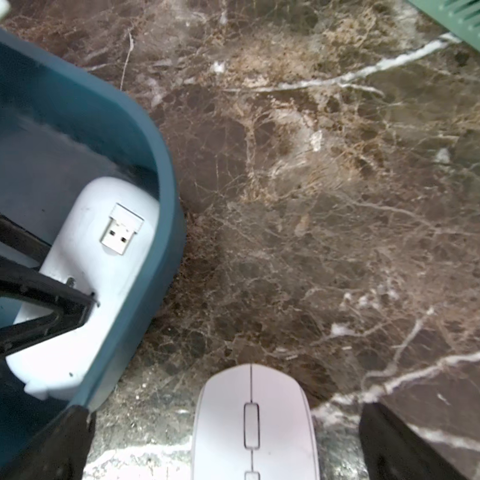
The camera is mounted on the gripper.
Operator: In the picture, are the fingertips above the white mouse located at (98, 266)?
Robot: no
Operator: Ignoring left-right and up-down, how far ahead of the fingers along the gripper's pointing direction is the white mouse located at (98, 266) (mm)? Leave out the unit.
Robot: 67
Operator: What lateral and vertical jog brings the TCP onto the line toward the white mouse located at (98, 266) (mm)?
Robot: 64 to the left, 18 up
